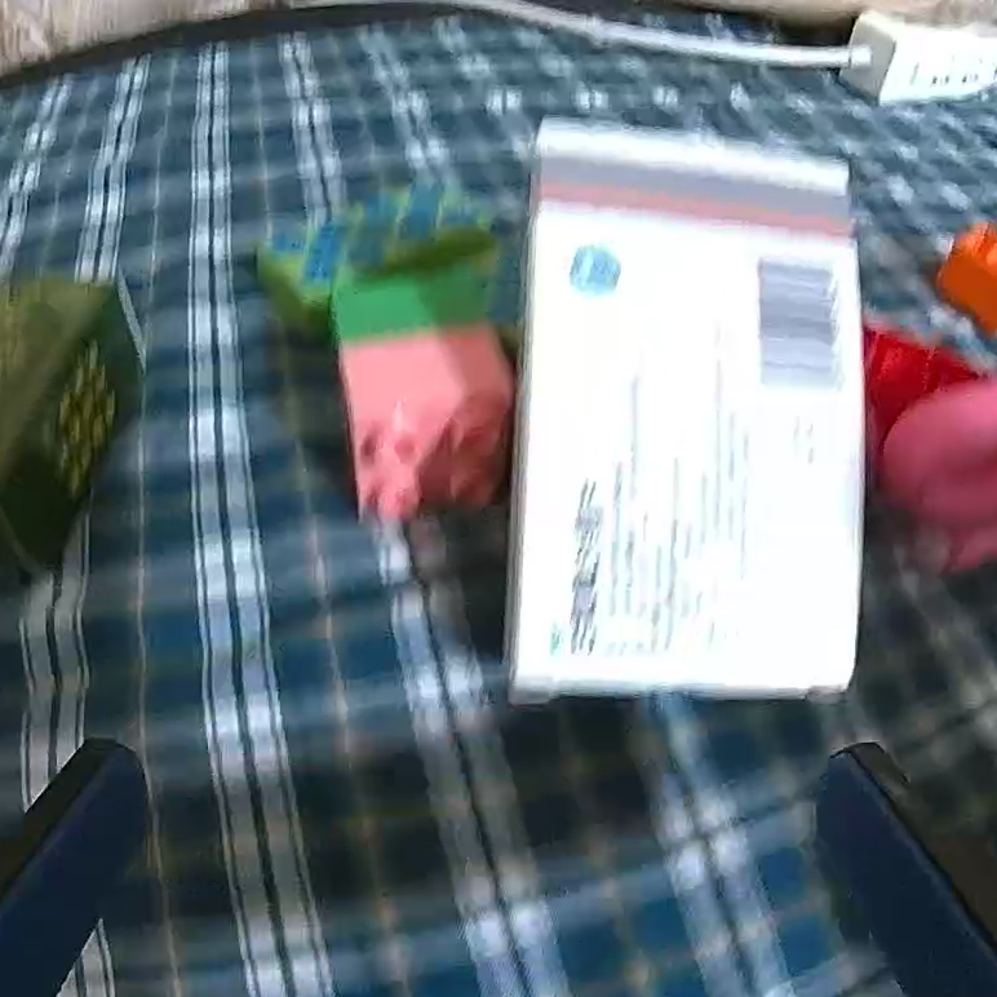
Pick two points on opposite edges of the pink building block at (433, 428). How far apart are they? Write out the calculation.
True size: about 3.7 cm
Endpoints: (421, 331), (443, 506)
Apparent size = sqrt((443 - 421)^2 + (506 - 331)^2) = 176 px
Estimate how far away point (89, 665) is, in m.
0.141
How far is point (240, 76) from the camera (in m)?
0.302
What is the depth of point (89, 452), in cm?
16.5
